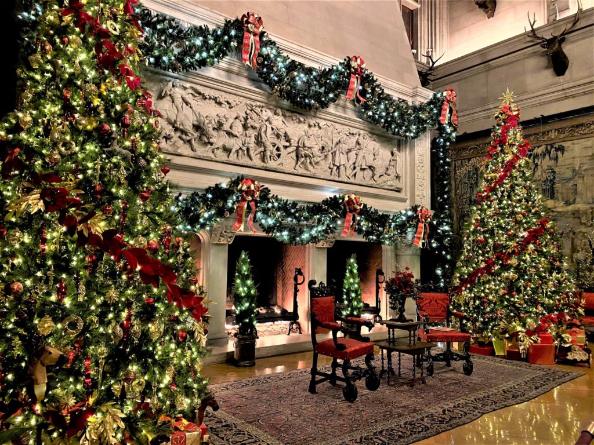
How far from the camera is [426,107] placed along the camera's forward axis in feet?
29.9

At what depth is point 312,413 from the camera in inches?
161

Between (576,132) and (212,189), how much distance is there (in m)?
8.37

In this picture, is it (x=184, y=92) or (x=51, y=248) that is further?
(x=184, y=92)

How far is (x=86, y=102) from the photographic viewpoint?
2.88m

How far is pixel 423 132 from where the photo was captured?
9391mm

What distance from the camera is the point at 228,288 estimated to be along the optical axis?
8.41 m

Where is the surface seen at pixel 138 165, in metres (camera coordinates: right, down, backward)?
(-1.14, -0.41, -3.02)

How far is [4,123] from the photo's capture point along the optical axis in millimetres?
2592

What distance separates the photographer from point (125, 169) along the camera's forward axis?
2.96 m

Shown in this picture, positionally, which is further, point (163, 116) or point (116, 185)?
point (163, 116)

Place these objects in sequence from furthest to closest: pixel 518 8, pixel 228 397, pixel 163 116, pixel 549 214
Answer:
pixel 518 8 > pixel 549 214 > pixel 163 116 > pixel 228 397

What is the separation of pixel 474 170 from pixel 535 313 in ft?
18.2

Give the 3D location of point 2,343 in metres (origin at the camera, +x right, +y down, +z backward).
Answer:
(-1.65, 0.68, -2.35)

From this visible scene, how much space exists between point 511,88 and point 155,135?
35.0 ft

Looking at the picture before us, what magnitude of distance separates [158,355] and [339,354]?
2193 millimetres

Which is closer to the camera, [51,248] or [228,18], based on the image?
[51,248]

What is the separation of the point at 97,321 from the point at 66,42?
6.08 feet

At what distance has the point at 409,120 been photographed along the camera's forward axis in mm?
8938

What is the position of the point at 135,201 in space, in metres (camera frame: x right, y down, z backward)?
(-1.13, -0.14, -2.95)

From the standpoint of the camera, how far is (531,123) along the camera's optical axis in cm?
1030

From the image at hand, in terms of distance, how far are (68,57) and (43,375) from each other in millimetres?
2011

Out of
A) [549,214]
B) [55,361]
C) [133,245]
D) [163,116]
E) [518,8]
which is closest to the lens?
[55,361]
